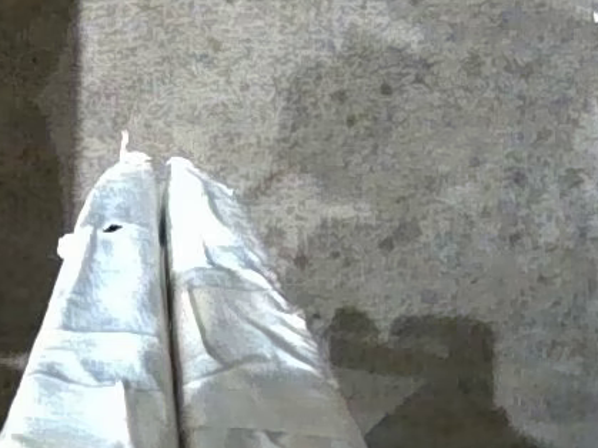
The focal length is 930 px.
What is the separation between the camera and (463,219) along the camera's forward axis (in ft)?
1.834

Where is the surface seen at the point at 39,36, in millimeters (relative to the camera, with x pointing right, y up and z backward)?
(-144, 105, -497)

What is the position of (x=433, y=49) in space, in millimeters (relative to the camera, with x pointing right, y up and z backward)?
(69, 96, -542)

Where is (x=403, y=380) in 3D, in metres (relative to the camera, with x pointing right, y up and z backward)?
(0.056, -0.091, -0.566)

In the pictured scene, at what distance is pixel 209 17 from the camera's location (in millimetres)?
515

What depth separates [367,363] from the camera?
560 mm

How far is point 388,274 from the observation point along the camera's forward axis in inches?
21.86

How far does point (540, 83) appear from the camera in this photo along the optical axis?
55.6 centimetres

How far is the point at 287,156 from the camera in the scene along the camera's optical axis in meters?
0.534

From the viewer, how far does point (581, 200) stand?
0.570 meters

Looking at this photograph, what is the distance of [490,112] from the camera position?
1.816 feet

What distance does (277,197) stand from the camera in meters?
0.536
